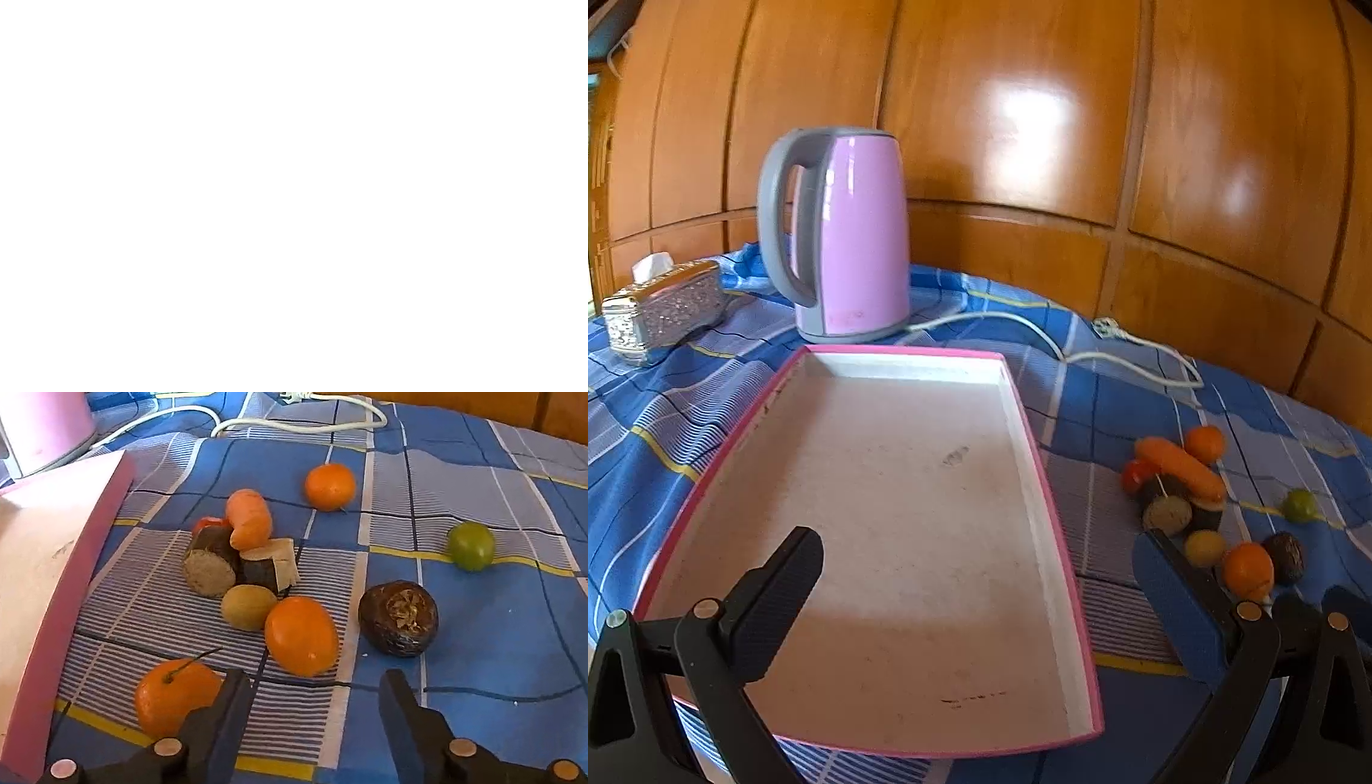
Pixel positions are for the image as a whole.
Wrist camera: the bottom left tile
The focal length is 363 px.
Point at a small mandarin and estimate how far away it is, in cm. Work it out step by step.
Pixel: (329, 486)
Opposite edges: (304, 487), (355, 487)
Size in pixels = 355 - 304 = 51 px
Real size ≈ 3.9 cm
Distance = focal length · real size / size in pixels = 363 · 3.9 / 51 = 27.8 cm
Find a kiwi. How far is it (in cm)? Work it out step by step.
Pixel: (249, 607)
Opposite edges: (234, 628), (258, 585)
Size in pixels = √((258 - 234)² + (628 - 585)²) = 49 px
Real size ≈ 2.5 cm
Distance = focal length · real size / size in pixels = 363 · 2.5 / 49 = 18.5 cm
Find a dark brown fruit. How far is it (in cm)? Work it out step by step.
Pixel: (399, 618)
Opposite edges: (358, 619), (438, 619)
Size in pixels = 438 - 358 = 80 px
Real size ≈ 4.1 cm
Distance = focal length · real size / size in pixels = 363 · 4.1 / 80 = 18.6 cm
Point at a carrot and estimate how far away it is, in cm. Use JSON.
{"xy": [251, 519], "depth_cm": 19.8}
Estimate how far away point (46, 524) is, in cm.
27.0
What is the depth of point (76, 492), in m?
0.304
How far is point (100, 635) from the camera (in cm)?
18.4
